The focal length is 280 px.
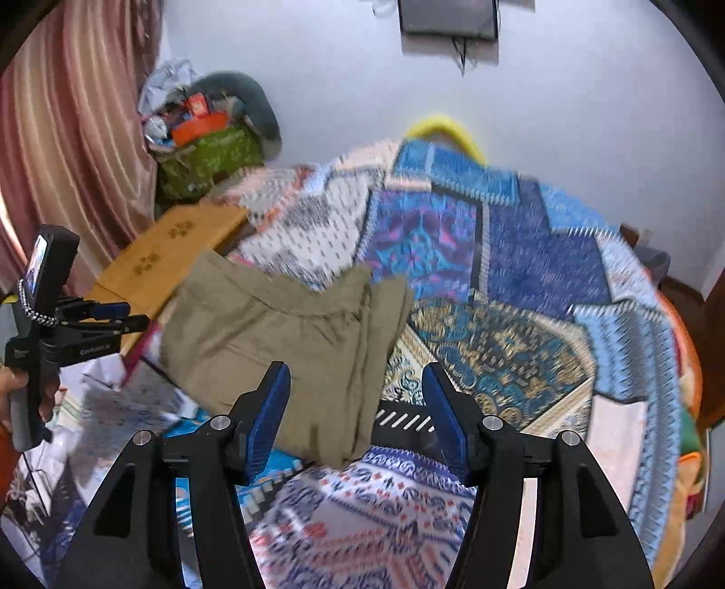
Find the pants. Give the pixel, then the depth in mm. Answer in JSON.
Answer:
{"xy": [281, 335], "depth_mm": 266}

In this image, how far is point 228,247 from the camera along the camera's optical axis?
0.599 metres

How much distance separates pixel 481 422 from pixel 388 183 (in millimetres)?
480

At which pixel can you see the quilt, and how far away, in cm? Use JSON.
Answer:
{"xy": [534, 281], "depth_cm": 34.3}

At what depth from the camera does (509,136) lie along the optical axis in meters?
0.949

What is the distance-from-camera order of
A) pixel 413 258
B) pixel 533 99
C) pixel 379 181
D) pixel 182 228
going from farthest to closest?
pixel 533 99 > pixel 182 228 > pixel 379 181 > pixel 413 258

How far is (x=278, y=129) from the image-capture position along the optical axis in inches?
50.42

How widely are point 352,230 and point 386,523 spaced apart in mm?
433

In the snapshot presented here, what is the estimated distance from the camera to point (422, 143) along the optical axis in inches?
21.77

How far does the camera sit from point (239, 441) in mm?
70

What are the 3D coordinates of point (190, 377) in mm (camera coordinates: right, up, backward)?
(-179, -84, -261)

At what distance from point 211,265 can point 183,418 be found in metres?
0.218

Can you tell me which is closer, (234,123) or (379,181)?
(379,181)

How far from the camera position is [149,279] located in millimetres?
487

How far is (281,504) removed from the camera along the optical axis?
0.149 m

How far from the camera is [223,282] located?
13.87 inches

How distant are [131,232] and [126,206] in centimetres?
15.2

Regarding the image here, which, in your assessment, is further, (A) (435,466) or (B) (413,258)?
(B) (413,258)

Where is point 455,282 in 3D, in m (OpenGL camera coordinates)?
(0.138, 0.024, -0.365)
